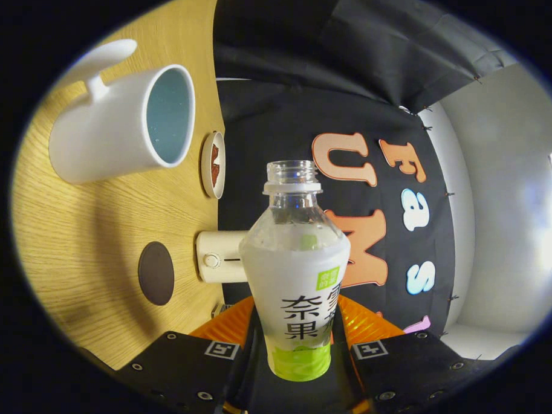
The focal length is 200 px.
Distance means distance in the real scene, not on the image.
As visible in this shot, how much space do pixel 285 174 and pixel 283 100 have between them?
0.917 metres

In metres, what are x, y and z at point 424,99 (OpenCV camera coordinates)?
(0.944, -0.844, 0.838)

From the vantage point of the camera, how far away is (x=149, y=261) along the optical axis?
7.05 inches

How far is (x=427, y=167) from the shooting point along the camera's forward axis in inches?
37.18

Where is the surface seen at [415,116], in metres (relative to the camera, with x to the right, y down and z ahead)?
(1.004, -0.792, 1.057)

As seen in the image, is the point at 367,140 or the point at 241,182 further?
the point at 367,140

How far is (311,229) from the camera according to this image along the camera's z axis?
0.284 feet

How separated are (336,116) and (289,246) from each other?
3.194 feet

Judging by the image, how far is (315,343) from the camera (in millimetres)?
95

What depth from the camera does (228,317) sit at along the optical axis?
100 mm

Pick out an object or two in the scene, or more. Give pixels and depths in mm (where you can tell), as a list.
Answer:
- white cup (118,129)
- wooden table (87,240)
- knob (212,260): 339 mm
- dark round coaster (156,273): 190 mm
- clear juice bottle (293,271)
- small round dish (213,164)

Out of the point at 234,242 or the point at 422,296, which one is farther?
the point at 422,296

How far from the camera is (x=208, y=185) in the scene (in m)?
0.420

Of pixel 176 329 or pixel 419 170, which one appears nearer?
pixel 176 329

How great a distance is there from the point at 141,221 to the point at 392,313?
0.981 meters

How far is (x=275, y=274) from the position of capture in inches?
3.24

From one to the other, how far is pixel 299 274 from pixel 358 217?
0.700m

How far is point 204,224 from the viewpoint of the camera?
0.442 metres
